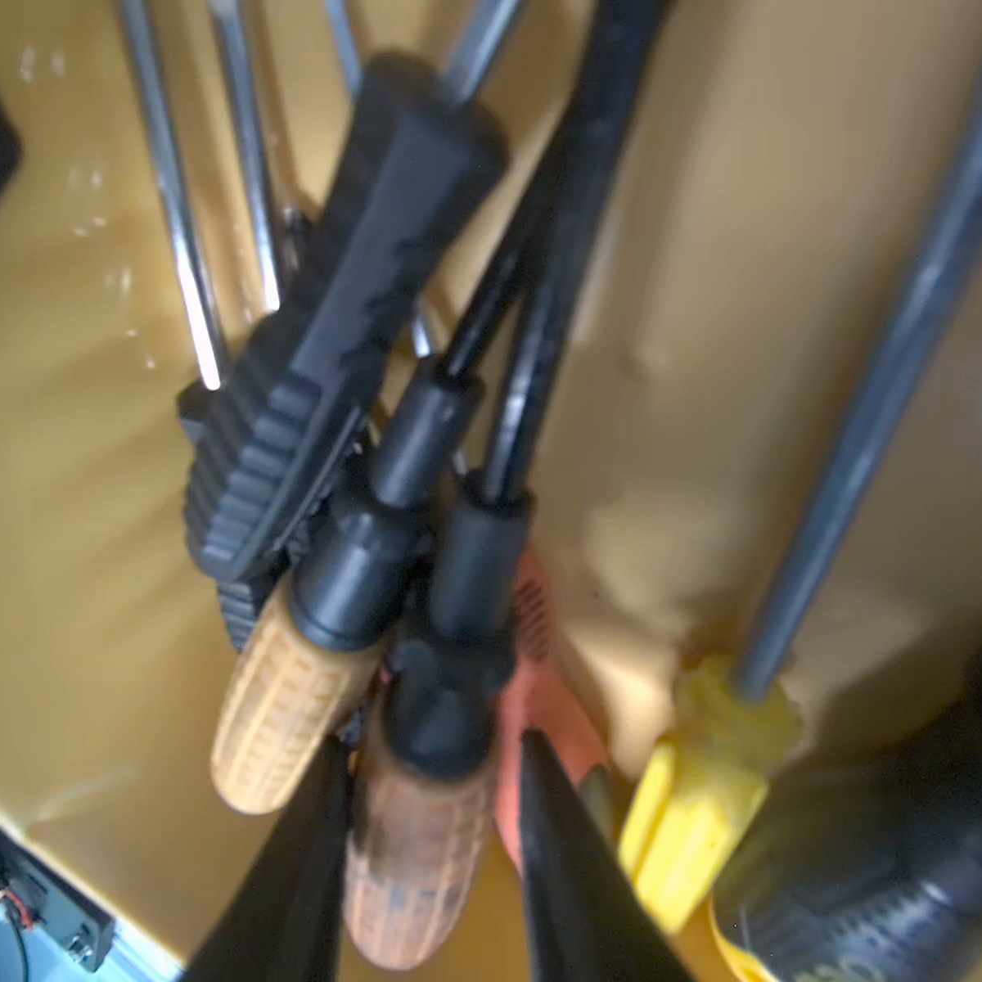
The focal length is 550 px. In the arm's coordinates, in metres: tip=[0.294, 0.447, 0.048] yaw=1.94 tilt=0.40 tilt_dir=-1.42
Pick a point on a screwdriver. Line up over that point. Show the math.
Screwdriver: pixel (421, 849)
Where the gripper would land: (415, 793)
Error right in the picture ≈ 0.006 m
Error up in the picture ≈ 0.004 m
Picture right, in the arm's axes = (cos(yaw), sin(yaw)) = (cos(1.94), sin(1.94)) = (-0.361, 0.933)
Picture up, in the arm's axes = (-sin(yaw), cos(yaw)) = (-0.933, -0.361)
Move = error right · picture right + error up · picture up = 0.006 · (-0.361, 0.933) + 0.004 · (-0.933, -0.361) = (-0.006, 0.004) m
Goal = tip + move = (0.294, 0.447) + (-0.006, 0.004) = (0.288, 0.451) m
Length of the move = √((-0.006)² + 0.004²) = 0.007 m
Lined up already (within 0.02 m)? 0.007 < 0.02, so yes
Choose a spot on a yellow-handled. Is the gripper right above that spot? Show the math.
Yellow-handled: pixel (693, 815)
Where the gripper would land: (415, 793)
Error right in the picture ≈ 0.045 m
Error up in the picture ≈ 0.000 m
Picture right, in the arm's axes = (cos(yaw), sin(yaw)) = (cos(1.94), sin(1.94)) = (-0.361, 0.933)
Picture up, in the arm's axes = (-sin(yaw), cos(yaw)) = (-0.933, -0.361)
Move = error right · picture right + error up · picture up = 0.045 · (-0.361, 0.933) + 0.000 · (-0.933, -0.361) = (-0.016, 0.042) m
Goal = tip + move = (0.294, 0.447) + (-0.016, 0.042) = (0.278, 0.489) m
Length of the move = √((-0.016)² + 0.042²) = 0.045 m
Lined up (within 0.02 m)? 0.045 ≥ 0.02, so no
